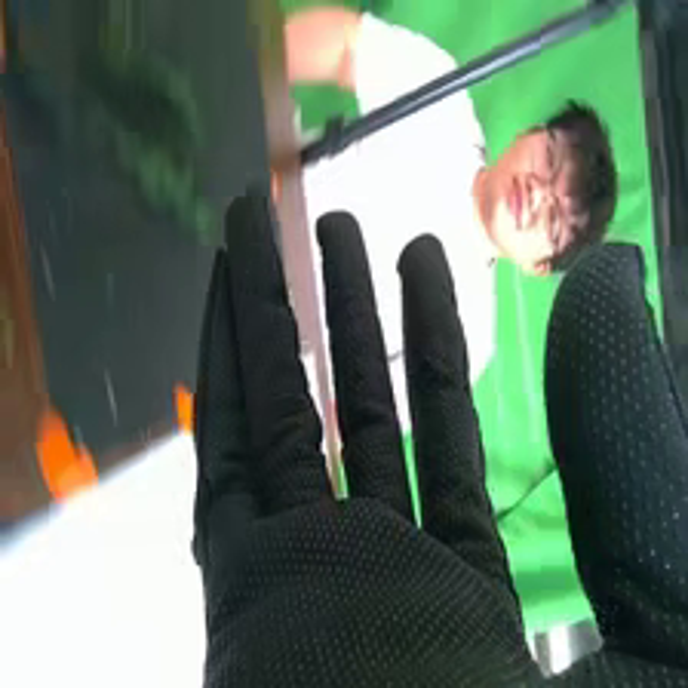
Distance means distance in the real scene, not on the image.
* **Distance (pixel 87,575, pixel 7,348):** 64 mm
* **pixel 4,281 / pixel 161,336 distance:** 80 mm
* **extra depth of pixel 185,508 over pixel 7,348:** 84 mm
* **pixel 161,336 depth:** 214 mm
* **pixel 66,173 depth:** 164 mm
* **direct distance pixel 268,176–pixel 66,173:** 248 mm
* **pixel 4,281 depth value:** 138 mm
